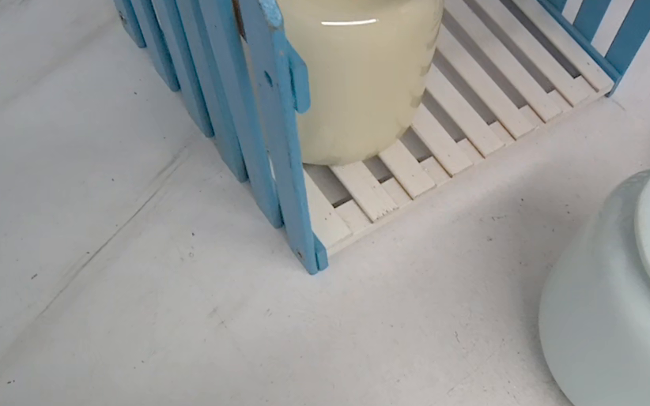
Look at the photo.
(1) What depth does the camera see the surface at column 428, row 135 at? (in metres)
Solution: 0.352 m.
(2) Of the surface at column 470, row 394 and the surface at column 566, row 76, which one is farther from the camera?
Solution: The surface at column 566, row 76.
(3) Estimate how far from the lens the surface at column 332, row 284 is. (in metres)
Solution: 0.310 m.
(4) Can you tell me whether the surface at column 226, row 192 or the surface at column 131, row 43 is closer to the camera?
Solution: The surface at column 226, row 192.
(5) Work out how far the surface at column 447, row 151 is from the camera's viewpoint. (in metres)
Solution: 0.350 m.
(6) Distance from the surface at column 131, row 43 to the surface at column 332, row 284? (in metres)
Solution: 0.200 m.
